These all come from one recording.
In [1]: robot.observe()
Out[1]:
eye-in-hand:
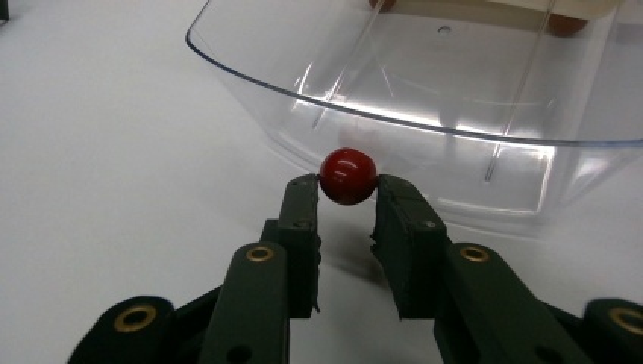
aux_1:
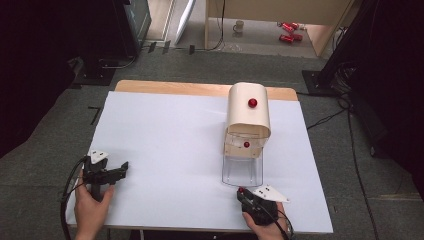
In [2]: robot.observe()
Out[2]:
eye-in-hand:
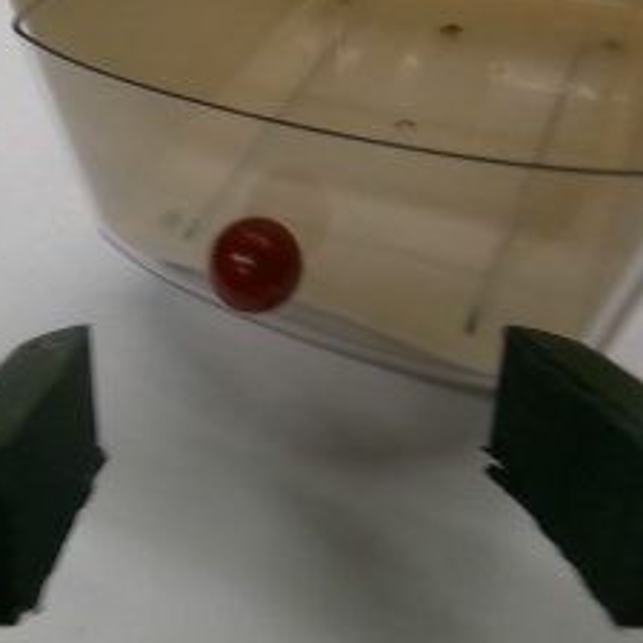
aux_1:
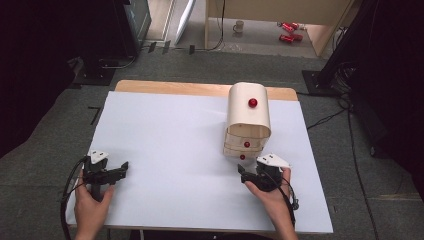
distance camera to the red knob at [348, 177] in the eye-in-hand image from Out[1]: 0.093 metres
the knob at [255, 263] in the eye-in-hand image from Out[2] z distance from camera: 0.117 metres
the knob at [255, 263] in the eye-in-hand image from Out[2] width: 0.018 metres
